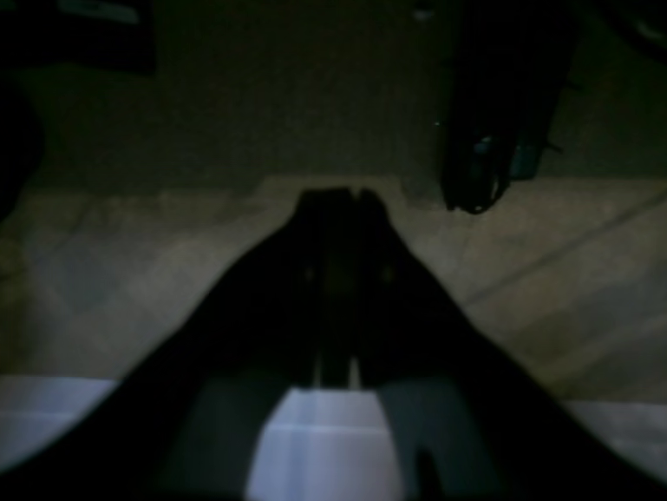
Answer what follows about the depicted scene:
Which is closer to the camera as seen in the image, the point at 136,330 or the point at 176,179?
the point at 176,179

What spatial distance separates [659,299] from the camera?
88.3 cm

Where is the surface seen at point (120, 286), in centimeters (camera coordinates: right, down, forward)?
(-41.7, 7.0, 91.9)

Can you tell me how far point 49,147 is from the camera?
711mm

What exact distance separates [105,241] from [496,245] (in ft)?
2.253

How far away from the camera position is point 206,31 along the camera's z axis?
1.931 feet

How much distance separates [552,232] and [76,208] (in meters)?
0.801

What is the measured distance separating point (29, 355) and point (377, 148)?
3.148ft

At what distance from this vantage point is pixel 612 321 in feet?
3.037

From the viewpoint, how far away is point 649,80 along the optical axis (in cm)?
61.5

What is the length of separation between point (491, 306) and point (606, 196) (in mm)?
286

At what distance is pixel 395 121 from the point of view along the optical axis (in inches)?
25.98

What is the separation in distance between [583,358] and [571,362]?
26mm

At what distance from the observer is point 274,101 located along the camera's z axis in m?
0.646

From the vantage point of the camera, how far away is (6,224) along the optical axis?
2.698ft

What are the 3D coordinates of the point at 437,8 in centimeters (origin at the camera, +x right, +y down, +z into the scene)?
(12.3, -28.8, 56.0)

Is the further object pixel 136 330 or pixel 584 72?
pixel 136 330

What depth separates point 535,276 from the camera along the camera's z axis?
85.6 cm

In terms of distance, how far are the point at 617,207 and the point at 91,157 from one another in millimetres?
828

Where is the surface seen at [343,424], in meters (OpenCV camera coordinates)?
(0.021, 0.359, 0.977)

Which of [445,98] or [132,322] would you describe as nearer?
[445,98]
